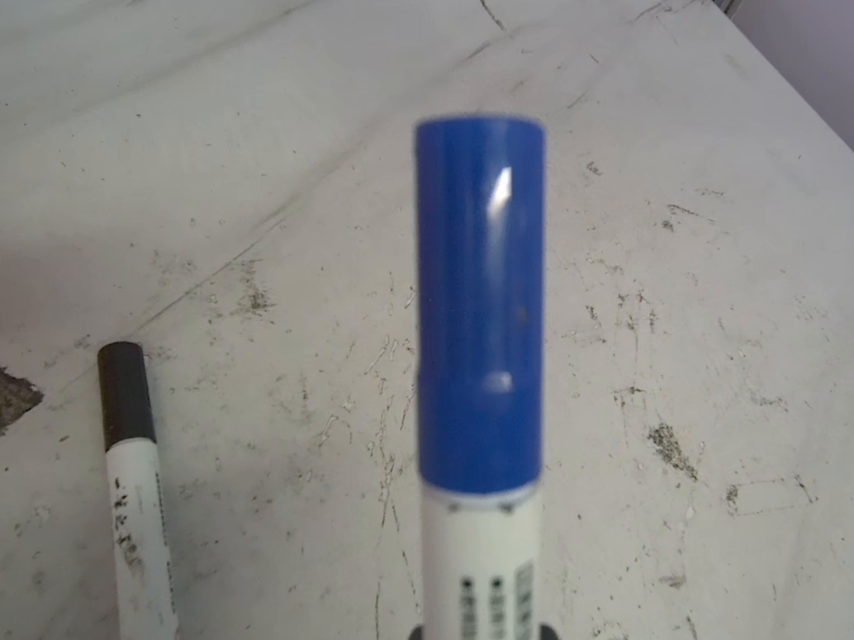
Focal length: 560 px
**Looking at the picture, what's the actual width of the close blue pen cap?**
1.2 cm

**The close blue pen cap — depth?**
5.1 cm

